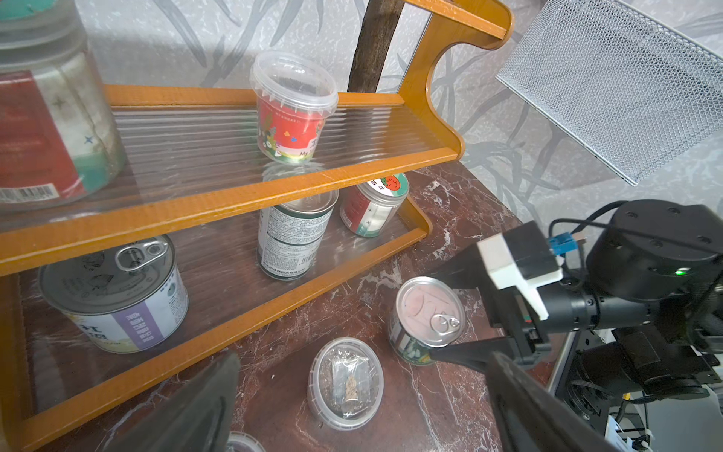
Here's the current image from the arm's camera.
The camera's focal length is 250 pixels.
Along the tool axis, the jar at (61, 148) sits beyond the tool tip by 2.8 inches.
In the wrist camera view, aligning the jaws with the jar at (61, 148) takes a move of 6.1 inches left and 2.4 inches up.
